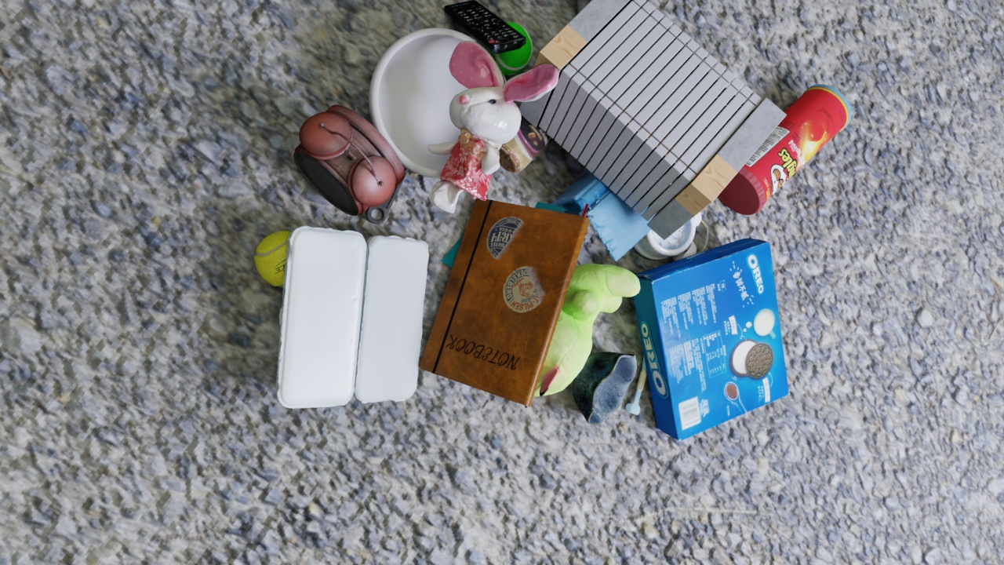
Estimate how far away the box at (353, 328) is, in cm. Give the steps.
Endpoints: (337, 229), (337, 406)
Physical size ~ 21.0 cm
Size in pixels = 406 - 229 = 177 px
Focal length ~ 720 px
Distance from the camera = focal length * physical size / size in pixels = 720 * 21.0 / 177 = 85.4 cm
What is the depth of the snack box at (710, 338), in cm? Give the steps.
Endpoints: (698, 254), (728, 420)
Physical size ~ 23.6 cm
Size in pixels = sqrt((728 - 698)**2 + (420 - 254)**2) = 169 px
Distance from the camera = focal length * physical size / size in pixels = 720 * 23.6 / 169 = 100.5 cm
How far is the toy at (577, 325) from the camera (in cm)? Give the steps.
Endpoints: (626, 269), (534, 395)
Physical size ~ 19.8 cm
Size in pixels = sqrt((626 - 534)**2 + (395 - 269)**2) = 156 px
Distance from the camera = focal length * physical size / size in pixels = 720 * 19.8 / 156 = 91.4 cm
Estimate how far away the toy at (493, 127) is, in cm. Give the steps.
Endpoints: (490, 54), (443, 211)
Physical size ~ 18.6 cm
Size in pixels = sqrt((490 - 443)**2 + (211 - 54)**2) = 164 px
Distance from the camera = focal length * physical size / size in pixels = 720 * 18.6 / 164 = 81.7 cm
